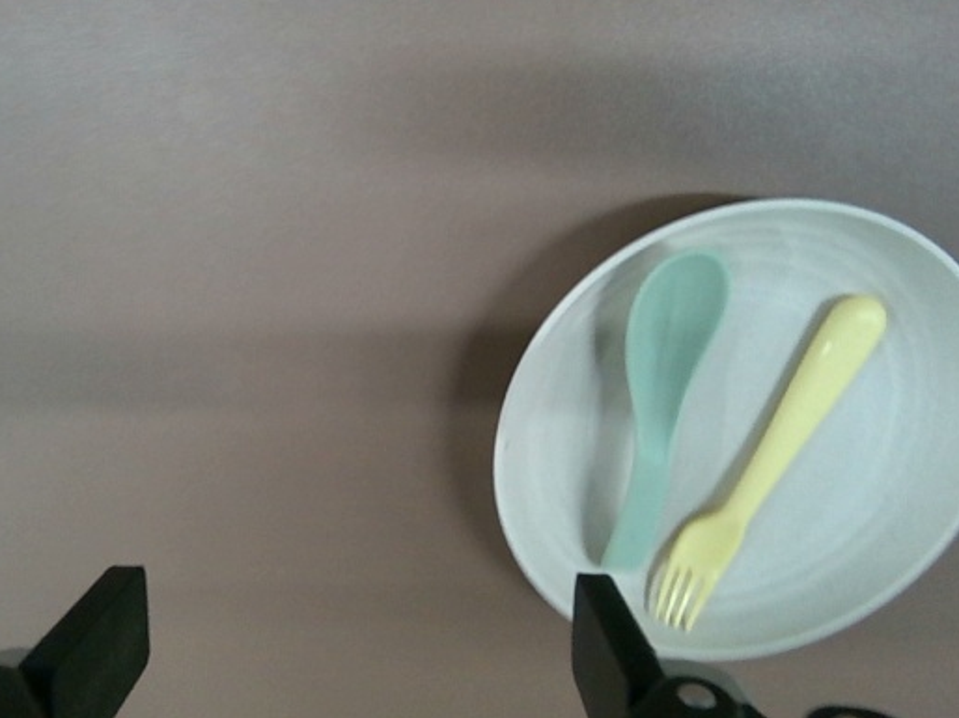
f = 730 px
Is the spoon rightward of where the gripper currently is? yes
Tell me the end-effector-frame translation to the fork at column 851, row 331. 0.187 meters right, 0.055 meters up and 0.126 meters forward
left or right of the jaws: the plate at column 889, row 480 right
how far up or down should you move the gripper, in its own frame, to line up on the spoon? 0.068 meters up
How much distance separates the camera from the plate? ~0.312 meters
What distance along the pointing axis separates the jaws from the spoon? ~0.113 meters
